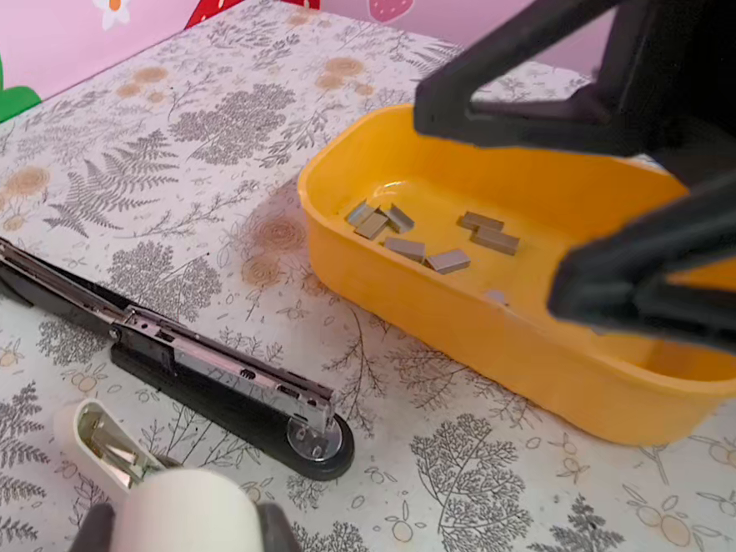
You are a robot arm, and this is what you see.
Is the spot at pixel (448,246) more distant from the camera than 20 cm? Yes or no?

yes

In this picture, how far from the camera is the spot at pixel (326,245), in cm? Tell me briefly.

Maybe 36.0 cm.

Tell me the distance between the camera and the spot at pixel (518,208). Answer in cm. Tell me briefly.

About 45.9 cm.

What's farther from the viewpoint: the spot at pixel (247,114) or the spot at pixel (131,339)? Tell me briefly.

Probably the spot at pixel (247,114).

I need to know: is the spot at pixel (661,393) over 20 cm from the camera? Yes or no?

yes

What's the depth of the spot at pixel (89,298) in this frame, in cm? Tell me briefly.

33.0 cm or so.

